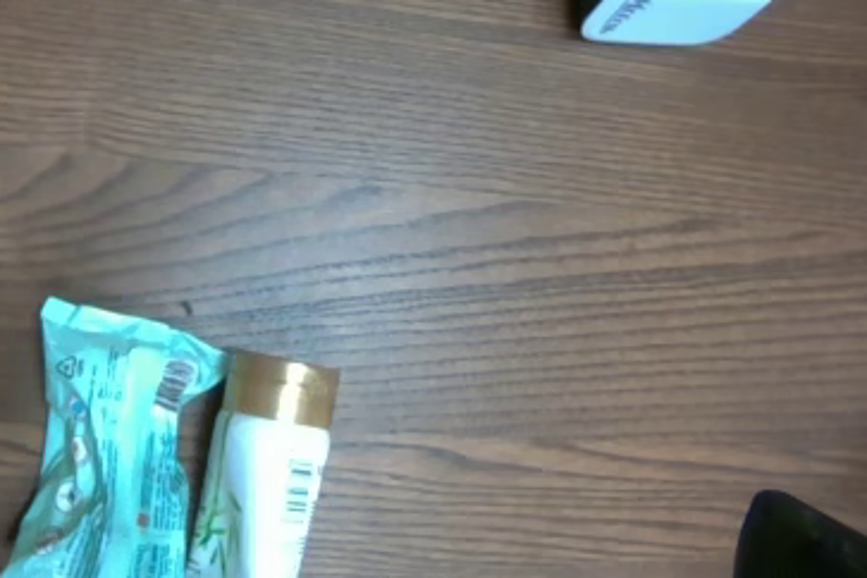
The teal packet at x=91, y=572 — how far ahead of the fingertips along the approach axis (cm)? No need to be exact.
15 cm.
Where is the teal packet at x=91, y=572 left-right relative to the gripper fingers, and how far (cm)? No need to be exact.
Left: 9 cm.
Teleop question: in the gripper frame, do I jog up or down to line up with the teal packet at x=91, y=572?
Down.
